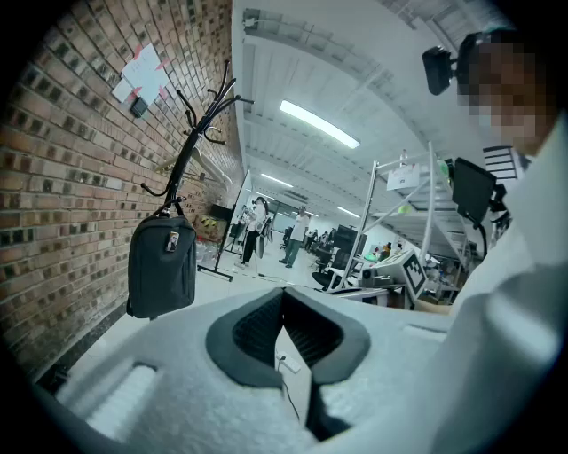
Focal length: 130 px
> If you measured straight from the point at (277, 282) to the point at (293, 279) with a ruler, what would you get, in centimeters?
50.0
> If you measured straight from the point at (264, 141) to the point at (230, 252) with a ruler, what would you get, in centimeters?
284.1
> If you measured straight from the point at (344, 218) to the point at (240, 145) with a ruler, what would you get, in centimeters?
408.1
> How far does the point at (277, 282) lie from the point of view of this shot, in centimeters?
243.8
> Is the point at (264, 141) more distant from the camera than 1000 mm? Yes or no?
Yes
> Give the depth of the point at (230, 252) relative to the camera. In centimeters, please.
304.8
